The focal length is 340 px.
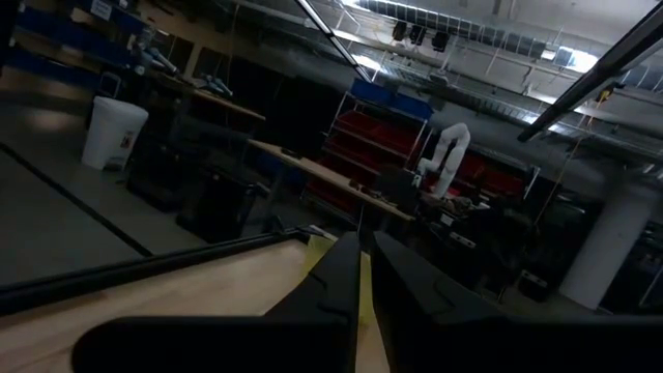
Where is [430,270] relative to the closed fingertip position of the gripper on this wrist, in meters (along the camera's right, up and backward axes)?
(0.012, 0.001, 0.033)

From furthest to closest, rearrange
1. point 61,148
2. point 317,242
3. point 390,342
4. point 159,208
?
point 61,148, point 159,208, point 317,242, point 390,342

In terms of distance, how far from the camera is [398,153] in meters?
3.810

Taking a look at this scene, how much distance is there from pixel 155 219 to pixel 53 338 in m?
2.514

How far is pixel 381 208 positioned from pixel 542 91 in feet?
7.343

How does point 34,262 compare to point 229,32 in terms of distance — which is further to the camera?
point 229,32

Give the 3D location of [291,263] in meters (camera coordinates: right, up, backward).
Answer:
(-0.085, -0.149, -0.677)

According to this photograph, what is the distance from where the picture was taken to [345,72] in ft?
14.829

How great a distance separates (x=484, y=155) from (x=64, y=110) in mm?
5086

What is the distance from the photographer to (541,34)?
288.1 cm

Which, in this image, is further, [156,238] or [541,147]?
[541,147]

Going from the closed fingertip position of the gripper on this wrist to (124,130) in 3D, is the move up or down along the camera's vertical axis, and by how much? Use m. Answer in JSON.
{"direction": "up", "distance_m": 0.551}

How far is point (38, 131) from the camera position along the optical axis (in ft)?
10.747

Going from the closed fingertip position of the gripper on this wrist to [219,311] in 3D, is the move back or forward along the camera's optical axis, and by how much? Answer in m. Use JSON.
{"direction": "forward", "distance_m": 0.327}

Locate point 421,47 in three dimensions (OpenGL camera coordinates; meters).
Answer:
(1.003, 1.637, -3.838)

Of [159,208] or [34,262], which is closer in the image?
[34,262]

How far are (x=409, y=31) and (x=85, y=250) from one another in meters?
3.728

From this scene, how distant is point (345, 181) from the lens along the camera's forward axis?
311.6cm

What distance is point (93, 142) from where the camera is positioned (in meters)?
2.913

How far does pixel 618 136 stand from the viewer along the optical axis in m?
3.844

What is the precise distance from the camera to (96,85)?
11.560 ft

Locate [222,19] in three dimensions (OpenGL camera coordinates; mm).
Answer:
(-1564, 2388, -4668)

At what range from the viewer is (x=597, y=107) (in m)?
3.477

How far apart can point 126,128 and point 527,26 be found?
12.016 ft

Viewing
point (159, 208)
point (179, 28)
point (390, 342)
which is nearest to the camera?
point (390, 342)

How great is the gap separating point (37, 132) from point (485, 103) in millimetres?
4906

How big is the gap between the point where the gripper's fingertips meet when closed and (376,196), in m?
2.950
